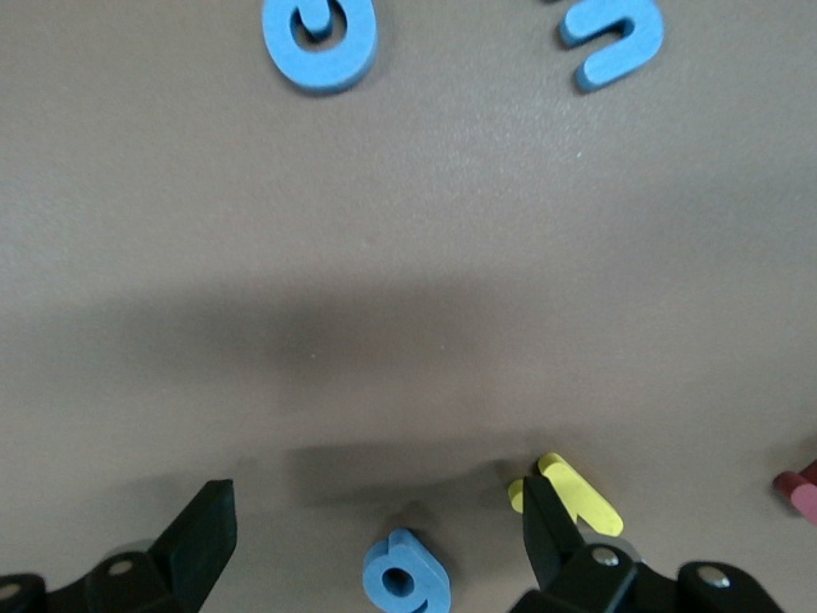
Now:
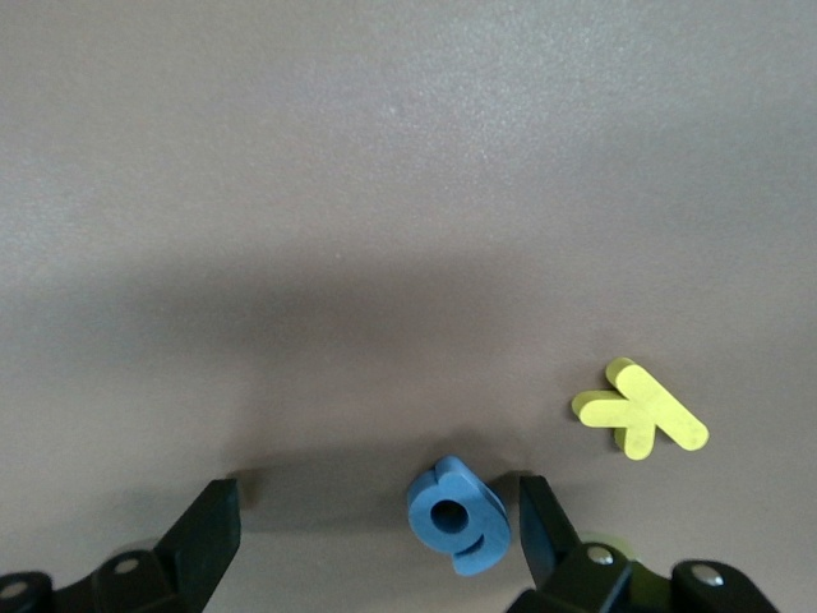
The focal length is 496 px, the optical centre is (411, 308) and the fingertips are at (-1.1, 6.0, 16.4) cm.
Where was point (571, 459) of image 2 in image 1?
[501, 538]
